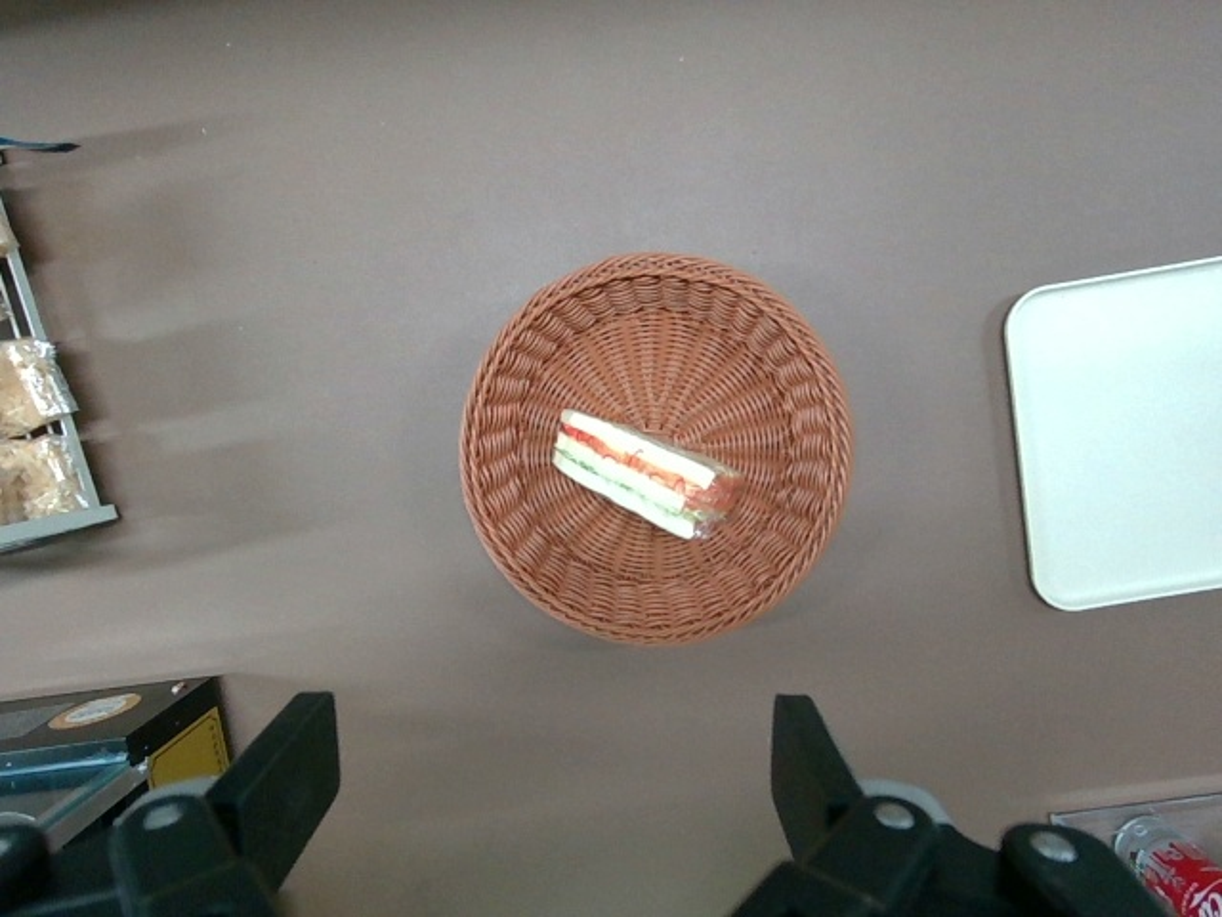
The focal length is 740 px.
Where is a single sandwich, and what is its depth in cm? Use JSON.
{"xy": [646, 474], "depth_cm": 51.1}
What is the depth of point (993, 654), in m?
0.62
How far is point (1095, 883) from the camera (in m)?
0.09
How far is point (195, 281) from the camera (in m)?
0.60
